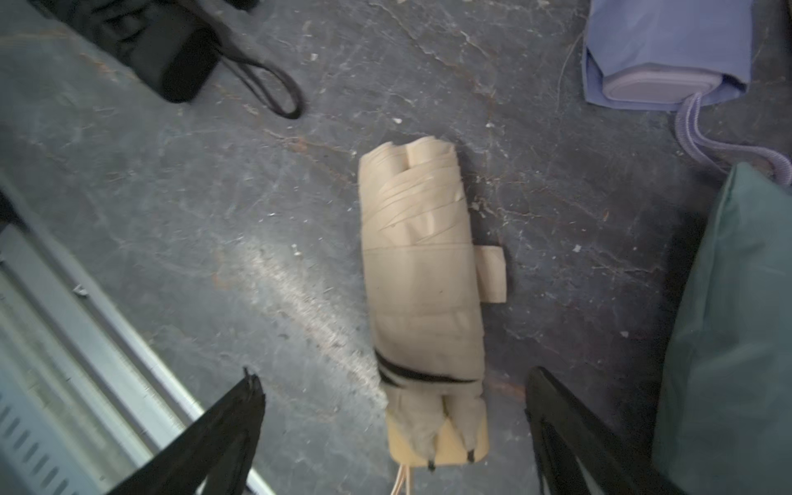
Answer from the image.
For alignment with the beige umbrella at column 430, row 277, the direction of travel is right.
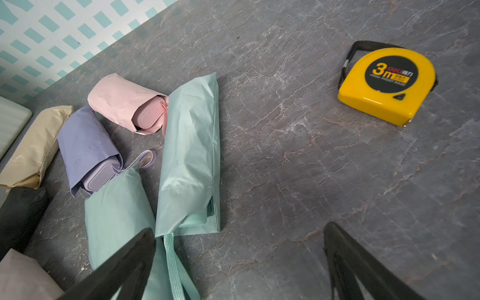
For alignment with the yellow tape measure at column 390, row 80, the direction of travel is right.
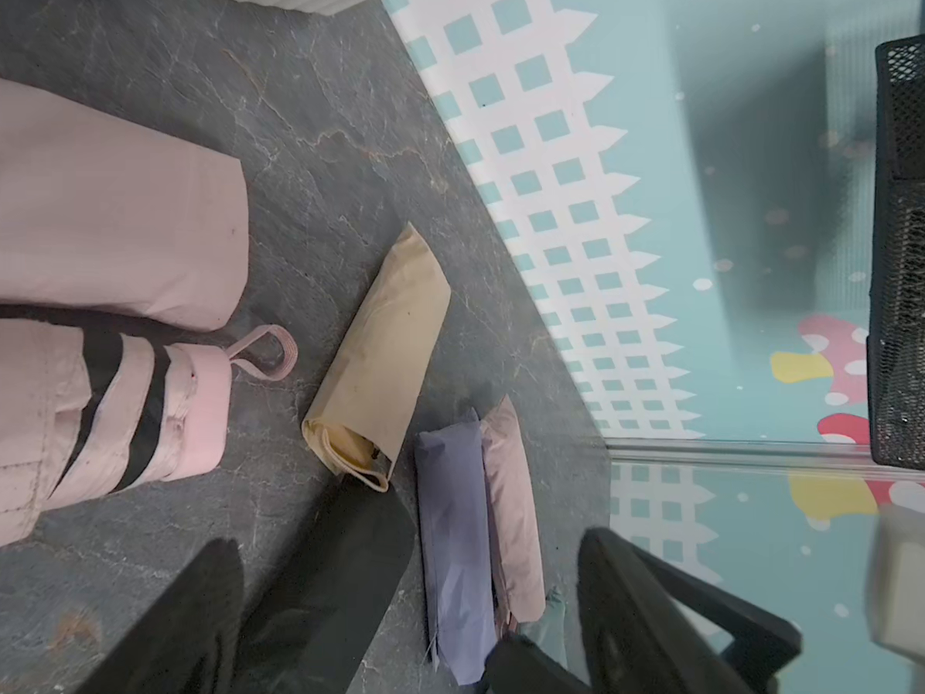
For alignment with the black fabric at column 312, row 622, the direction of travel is left.
